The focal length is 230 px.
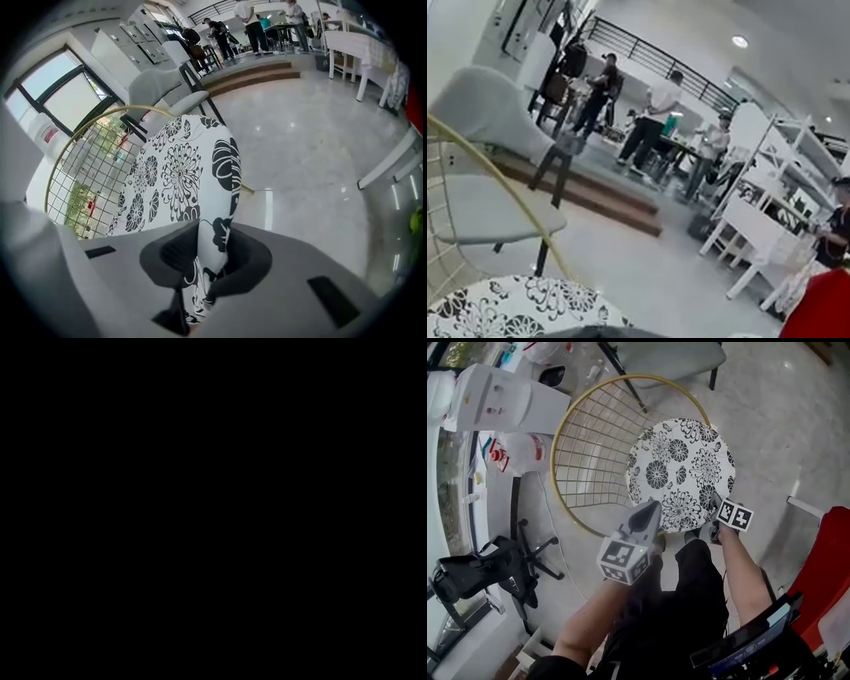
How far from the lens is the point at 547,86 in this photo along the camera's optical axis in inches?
103.86

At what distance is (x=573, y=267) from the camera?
1179mm

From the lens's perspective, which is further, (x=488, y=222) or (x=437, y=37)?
(x=437, y=37)

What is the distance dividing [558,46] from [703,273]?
3018mm

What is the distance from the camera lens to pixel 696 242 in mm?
2842

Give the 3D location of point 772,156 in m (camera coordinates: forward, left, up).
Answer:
(2.835, -1.681, 0.198)

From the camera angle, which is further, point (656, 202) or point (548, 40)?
point (656, 202)

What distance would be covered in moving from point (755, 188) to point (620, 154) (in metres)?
1.941

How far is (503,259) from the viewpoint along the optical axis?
941 mm

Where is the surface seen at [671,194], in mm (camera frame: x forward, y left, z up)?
(3253, -463, -356)

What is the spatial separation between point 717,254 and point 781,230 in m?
1.244

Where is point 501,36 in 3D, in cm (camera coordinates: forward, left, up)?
(126.5, 81.8, 88.5)

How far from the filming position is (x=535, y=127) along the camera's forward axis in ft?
2.804

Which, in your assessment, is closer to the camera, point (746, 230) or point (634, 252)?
point (634, 252)

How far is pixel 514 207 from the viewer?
63.7 centimetres

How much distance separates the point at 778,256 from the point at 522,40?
266.9 cm

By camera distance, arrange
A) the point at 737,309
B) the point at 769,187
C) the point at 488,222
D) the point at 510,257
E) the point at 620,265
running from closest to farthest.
the point at 488,222 < the point at 510,257 < the point at 620,265 < the point at 737,309 < the point at 769,187

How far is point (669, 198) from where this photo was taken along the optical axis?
3.033 meters

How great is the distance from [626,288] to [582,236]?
51.6 centimetres

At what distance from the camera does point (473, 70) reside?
66.6 centimetres

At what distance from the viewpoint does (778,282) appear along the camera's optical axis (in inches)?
80.26

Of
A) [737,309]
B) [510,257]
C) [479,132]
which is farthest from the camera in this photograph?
[737,309]

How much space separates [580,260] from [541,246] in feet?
1.780
